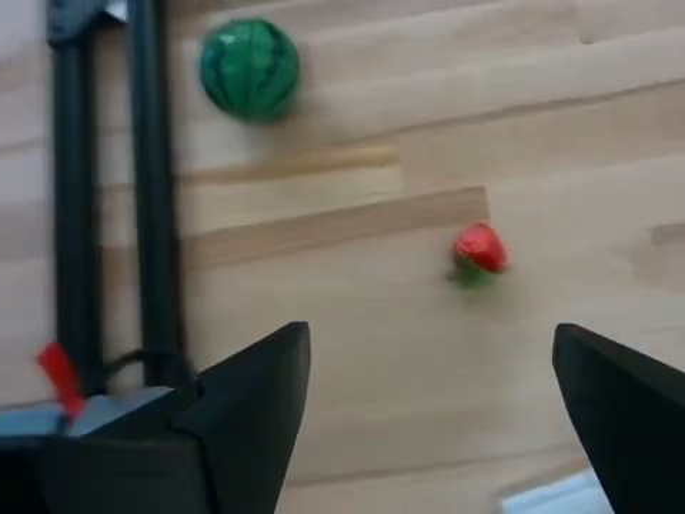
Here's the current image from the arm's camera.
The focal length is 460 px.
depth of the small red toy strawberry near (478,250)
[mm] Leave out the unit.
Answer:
260
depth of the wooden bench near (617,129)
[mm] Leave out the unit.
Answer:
285
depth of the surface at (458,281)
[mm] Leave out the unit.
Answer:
285
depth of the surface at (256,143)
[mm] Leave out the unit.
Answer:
327
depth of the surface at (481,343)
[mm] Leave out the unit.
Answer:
277
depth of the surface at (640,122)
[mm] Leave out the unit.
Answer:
283
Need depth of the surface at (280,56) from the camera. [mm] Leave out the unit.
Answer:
277
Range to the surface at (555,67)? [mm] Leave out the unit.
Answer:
300
